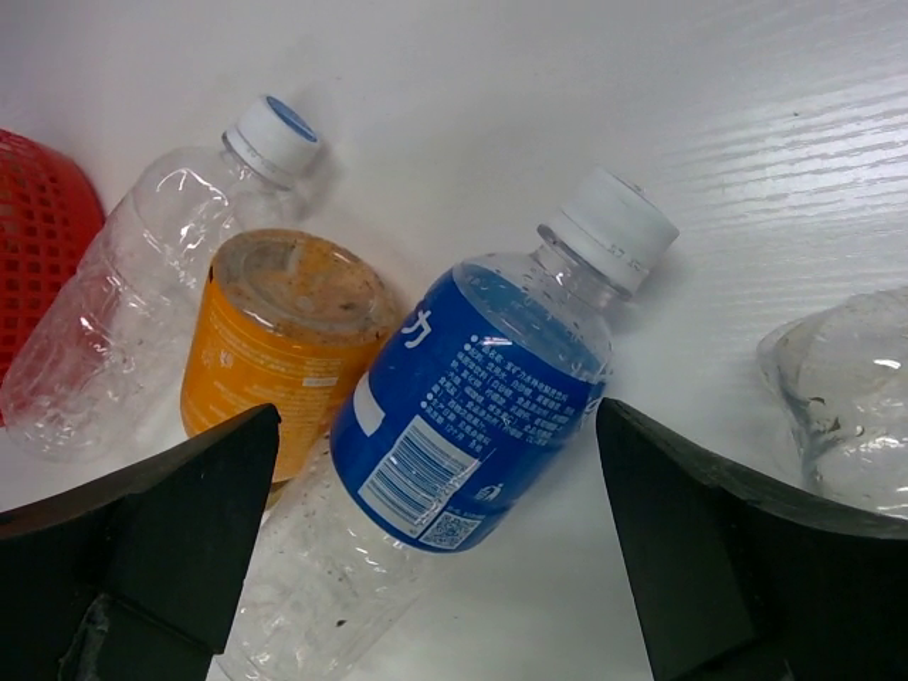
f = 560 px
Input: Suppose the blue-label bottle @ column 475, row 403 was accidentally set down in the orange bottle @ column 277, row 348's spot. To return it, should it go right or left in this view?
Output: right
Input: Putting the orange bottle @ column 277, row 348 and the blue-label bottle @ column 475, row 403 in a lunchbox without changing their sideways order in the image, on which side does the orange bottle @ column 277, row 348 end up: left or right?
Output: left
